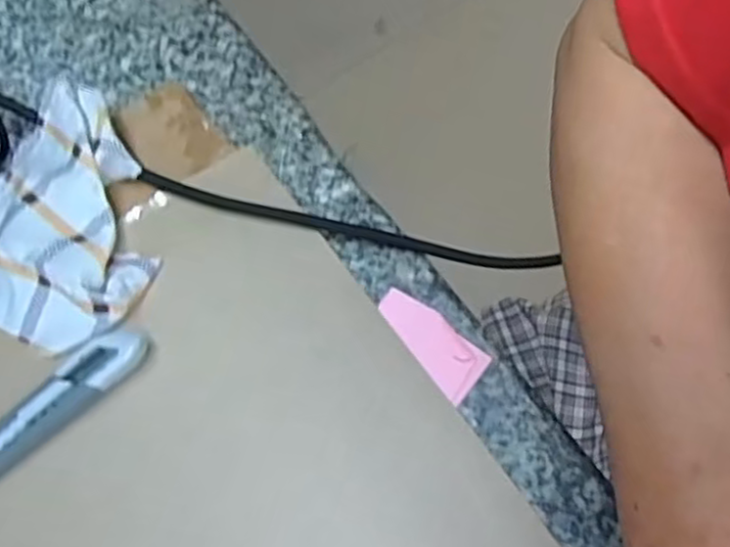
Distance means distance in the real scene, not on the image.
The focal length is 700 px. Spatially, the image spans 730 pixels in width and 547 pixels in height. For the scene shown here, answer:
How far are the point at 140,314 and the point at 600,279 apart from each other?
186mm

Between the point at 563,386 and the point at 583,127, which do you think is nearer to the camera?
the point at 583,127

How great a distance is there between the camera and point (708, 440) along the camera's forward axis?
198mm

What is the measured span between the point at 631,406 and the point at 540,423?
0.055 m

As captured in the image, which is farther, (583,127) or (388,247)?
(388,247)

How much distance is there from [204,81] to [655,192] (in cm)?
22.2

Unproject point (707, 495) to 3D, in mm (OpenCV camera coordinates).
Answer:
(102, 66, 191)

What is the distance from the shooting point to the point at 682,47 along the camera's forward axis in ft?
0.710

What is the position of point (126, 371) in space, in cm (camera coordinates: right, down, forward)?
(-8.9, 3.9, 29.1)

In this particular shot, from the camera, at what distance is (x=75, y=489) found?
0.953ft

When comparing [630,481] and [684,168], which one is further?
[684,168]

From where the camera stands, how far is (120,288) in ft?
0.989

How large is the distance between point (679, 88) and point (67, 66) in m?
0.288

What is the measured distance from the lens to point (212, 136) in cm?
33.8

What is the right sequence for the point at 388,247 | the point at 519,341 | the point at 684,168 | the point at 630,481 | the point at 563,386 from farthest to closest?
the point at 519,341
the point at 563,386
the point at 388,247
the point at 684,168
the point at 630,481

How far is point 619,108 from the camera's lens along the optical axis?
0.808 ft

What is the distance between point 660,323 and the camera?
220 mm

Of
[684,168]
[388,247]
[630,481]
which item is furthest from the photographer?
[388,247]

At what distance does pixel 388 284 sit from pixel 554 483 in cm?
10.7

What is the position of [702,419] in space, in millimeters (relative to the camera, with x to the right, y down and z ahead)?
(105, 45, 202)

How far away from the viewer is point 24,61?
38.3 cm

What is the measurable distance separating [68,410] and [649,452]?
0.704ft

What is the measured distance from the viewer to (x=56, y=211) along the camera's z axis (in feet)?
1.038
